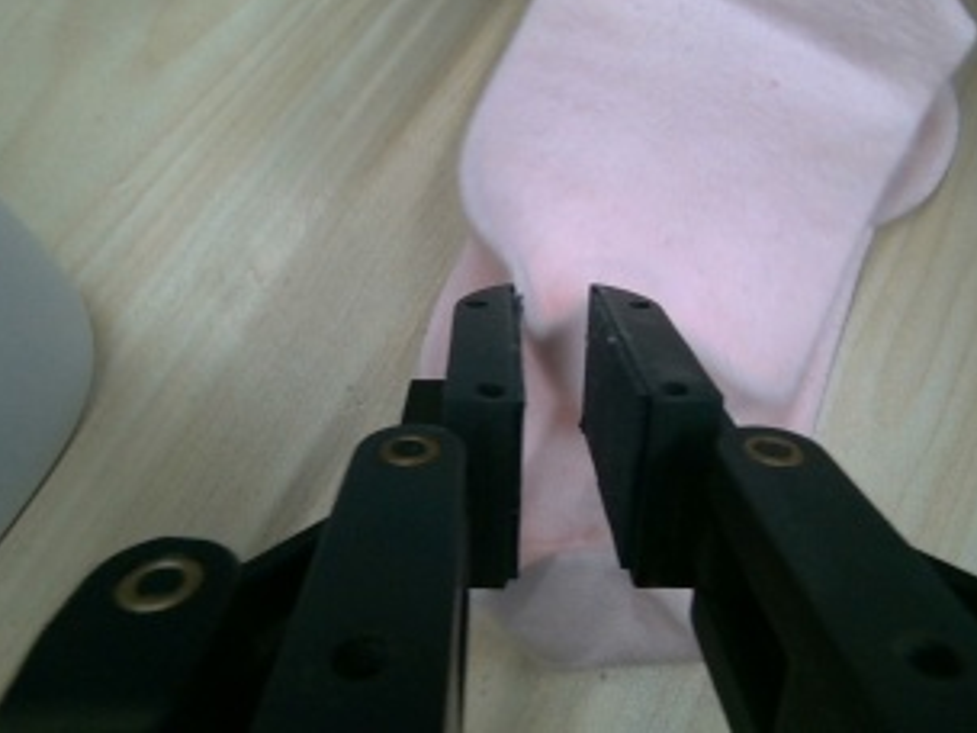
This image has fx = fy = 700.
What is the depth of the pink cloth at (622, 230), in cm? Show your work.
Actual size ≈ 8.9 cm
Endpoints: (463, 149), (838, 342)
Apparent size = √((838 − 463)² + (342 − 149)²) = 422 px
Depth = focal length × actual size / apparent size = 700 × 8.9 / 422 = 14.8 cm
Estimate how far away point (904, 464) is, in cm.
14.3
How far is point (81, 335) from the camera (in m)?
0.123
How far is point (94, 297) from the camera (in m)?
0.137
